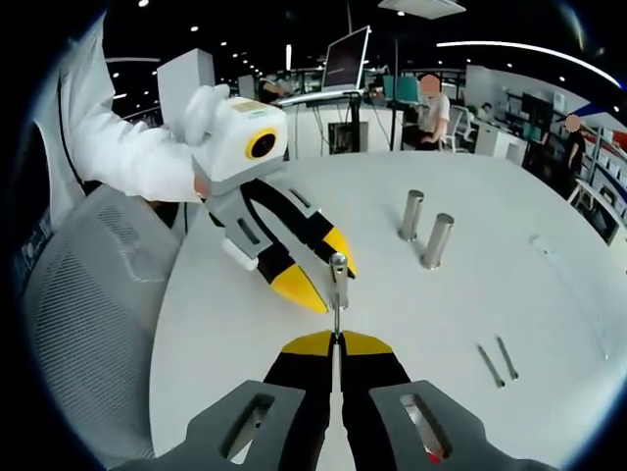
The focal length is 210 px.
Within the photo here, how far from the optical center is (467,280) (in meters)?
0.199

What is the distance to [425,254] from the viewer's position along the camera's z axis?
0.719ft

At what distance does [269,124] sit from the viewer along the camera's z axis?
4.95 inches

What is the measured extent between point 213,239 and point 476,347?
35.4cm

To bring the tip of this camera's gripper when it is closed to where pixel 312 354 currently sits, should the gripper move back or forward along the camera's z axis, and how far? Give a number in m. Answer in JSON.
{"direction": "back", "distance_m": 0.043}

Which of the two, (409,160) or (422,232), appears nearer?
(422,232)

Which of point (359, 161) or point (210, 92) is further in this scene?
point (359, 161)

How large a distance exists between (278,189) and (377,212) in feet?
0.575

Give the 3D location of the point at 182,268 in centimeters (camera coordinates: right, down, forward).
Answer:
(-19.6, 3.8, 23.7)

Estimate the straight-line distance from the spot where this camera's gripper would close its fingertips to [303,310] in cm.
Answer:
6.9

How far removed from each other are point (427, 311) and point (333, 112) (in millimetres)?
1865

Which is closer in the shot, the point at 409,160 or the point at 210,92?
the point at 210,92

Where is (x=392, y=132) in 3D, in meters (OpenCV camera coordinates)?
(0.600, -0.962, 1.625)

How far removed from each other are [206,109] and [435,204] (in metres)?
0.351

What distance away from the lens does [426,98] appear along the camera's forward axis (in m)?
1.371

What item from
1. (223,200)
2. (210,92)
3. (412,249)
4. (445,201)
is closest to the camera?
(210,92)

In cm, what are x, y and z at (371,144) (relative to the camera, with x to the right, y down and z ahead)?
(47.7, -98.2, 194.6)

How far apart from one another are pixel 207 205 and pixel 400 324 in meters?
0.196

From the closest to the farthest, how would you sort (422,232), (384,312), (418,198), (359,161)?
(384,312) < (418,198) < (422,232) < (359,161)

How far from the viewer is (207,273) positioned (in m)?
0.230

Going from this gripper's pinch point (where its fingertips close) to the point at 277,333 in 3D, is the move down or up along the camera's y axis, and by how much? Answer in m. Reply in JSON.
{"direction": "down", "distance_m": 0.021}

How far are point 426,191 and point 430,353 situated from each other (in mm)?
306

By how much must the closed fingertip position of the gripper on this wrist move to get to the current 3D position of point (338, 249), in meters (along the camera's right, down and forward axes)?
(0.008, -0.054, 0.058)

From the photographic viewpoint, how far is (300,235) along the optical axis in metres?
0.183

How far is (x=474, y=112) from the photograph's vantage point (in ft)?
8.712

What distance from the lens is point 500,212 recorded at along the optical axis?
0.304 m

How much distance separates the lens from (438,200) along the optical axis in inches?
13.11
